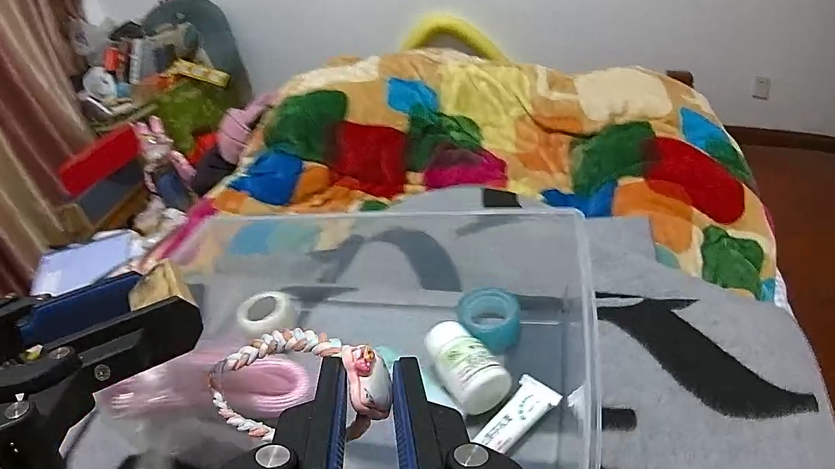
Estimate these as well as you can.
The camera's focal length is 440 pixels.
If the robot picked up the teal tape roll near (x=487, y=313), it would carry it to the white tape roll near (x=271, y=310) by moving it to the left in the frame.
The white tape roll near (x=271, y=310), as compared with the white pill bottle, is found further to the left in the image.
